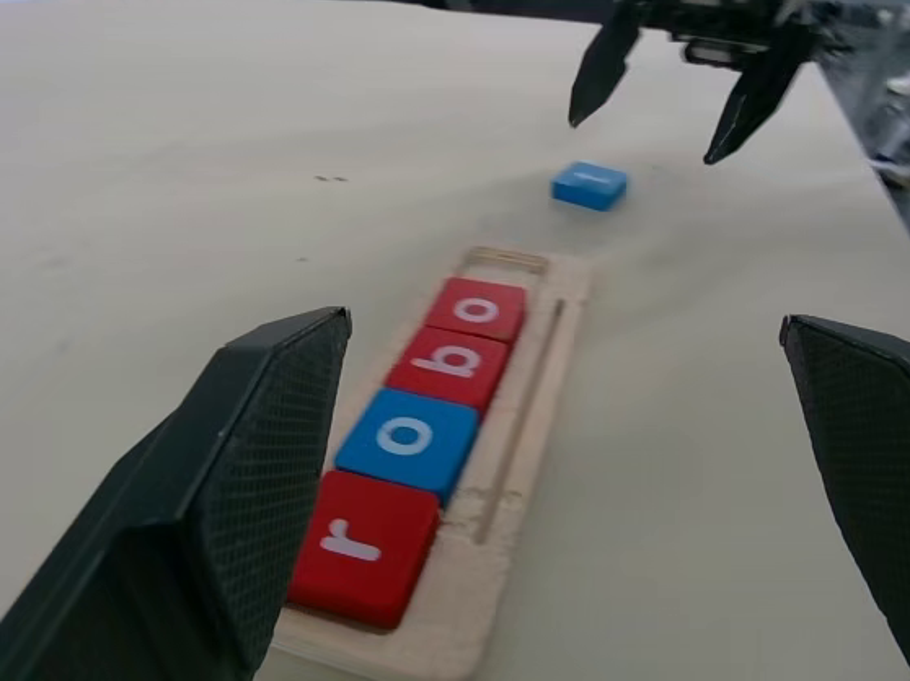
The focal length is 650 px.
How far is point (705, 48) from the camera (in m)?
0.305
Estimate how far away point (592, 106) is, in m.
0.339
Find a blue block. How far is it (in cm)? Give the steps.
Position in the image: (411, 440)
Edges: (357, 422), (465, 459)
Apparent size = sqrt((465 - 357)^2 + (459 - 422)^2) = 114 px
True size ≈ 3.2 cm
Depth = focal length * true size / apparent size = 650 * 3.2 / 114 = 18.2 cm
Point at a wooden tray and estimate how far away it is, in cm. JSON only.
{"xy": [441, 639], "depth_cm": 13.4}
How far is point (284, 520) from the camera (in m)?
0.077
